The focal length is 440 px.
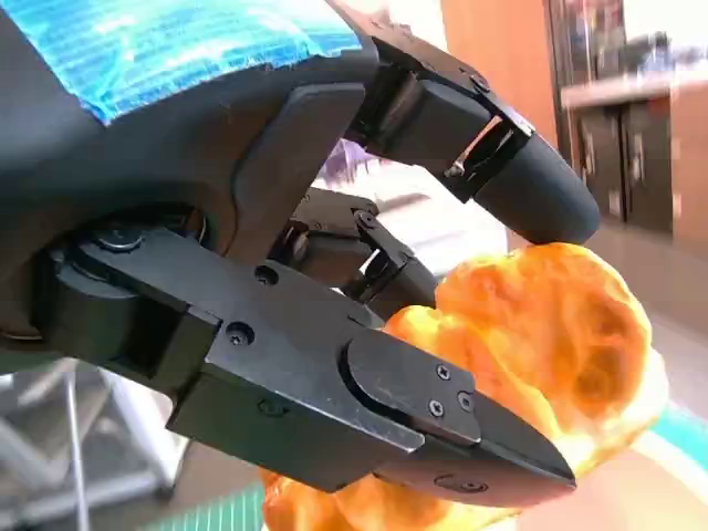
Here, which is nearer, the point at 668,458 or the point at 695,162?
the point at 668,458

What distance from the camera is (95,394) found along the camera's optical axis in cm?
109.4

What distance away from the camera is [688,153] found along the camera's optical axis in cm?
196.0

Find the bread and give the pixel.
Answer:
(553, 332)

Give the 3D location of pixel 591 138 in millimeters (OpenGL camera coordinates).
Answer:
(1484, 805, -2676)

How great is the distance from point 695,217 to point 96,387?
2464 millimetres

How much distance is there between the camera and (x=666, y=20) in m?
2.17

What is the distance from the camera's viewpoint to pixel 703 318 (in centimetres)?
154.7

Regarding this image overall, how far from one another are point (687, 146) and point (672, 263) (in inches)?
21.21

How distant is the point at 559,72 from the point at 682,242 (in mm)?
1478

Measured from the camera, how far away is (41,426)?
1004 millimetres

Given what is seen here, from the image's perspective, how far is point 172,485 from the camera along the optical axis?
4.490 feet

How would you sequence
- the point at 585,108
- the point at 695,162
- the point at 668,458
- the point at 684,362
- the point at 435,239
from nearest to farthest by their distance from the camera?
1. the point at 668,458
2. the point at 435,239
3. the point at 684,362
4. the point at 695,162
5. the point at 585,108

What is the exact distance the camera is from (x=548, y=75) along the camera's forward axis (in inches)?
116.59

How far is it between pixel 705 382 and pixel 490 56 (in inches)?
101.94

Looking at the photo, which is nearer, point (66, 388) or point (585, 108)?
point (66, 388)

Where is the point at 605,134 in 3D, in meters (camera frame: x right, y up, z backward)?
(1.493, 0.790, -2.536)

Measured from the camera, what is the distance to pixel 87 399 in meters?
1.08
